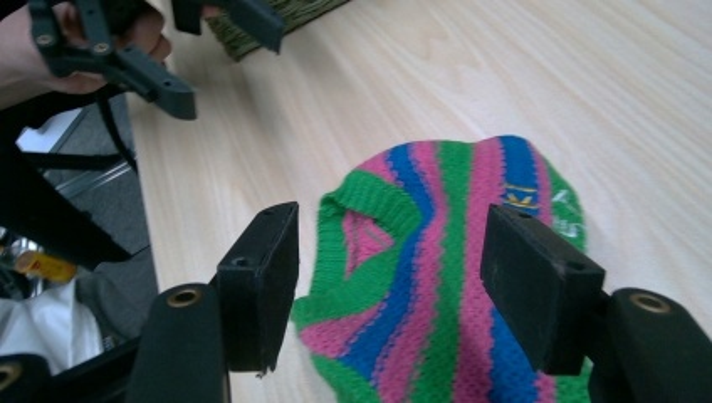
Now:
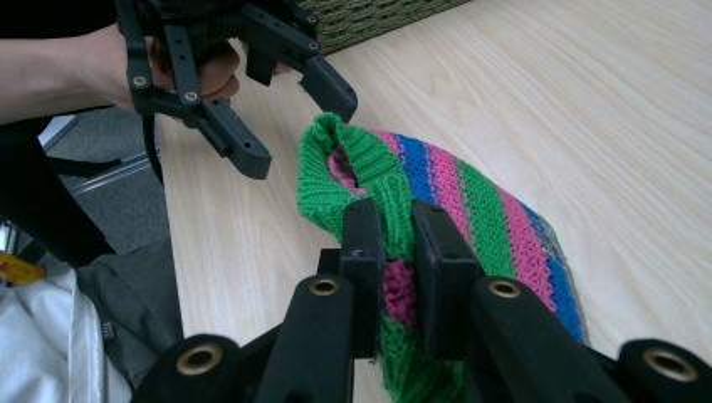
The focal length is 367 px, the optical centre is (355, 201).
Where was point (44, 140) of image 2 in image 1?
[55, 137]
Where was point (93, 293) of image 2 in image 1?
[93, 304]
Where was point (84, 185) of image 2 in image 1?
[99, 179]
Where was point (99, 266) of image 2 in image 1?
[99, 275]
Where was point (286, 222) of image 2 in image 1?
hidden
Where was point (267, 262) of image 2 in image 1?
hidden
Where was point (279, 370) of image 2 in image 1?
on the gripper
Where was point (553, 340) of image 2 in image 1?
on the gripper
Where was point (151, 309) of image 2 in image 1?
hidden
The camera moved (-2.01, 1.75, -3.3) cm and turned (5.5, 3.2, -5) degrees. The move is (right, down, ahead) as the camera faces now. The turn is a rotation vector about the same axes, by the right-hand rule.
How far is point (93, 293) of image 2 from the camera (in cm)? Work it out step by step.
Match in image 1: (93, 304)
Lens distortion: small
Corrected for the turn = (93, 304) rotated by (-5.5, -3.2, 5) degrees = (42, 322)
Shift in x = 42 - 93 = -51 px
Pixels from centre = 42 - 355 = -313 px
Depth = (focal length × move right - pixels from centre × move ahead) / shift = (367 × (-2.01) - (-313) × (-3.3)) / (-51) = (-737.67 - 1032.9) / (-51) = -1770.57 / (-51) = 34.7 cm
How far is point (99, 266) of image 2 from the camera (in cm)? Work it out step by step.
Match in image 1: (99, 275)
Lens distortion: small
Corrected for the turn = (99, 275) rotated by (-5.5, -3.2, 5) degrees = (54, 291)
Shift in x = 54 - 99 = -45 px
Pixels from centre = 54 - 355 = -301 px
Depth = (focal length × move right - pixels from centre × move ahead) / shift = (367 × (-2.01) - (-301) × (-3.3)) / (-45) = (-737.67 - 993.3) / (-45) = -1730.97 / (-45) = 38.5 cm
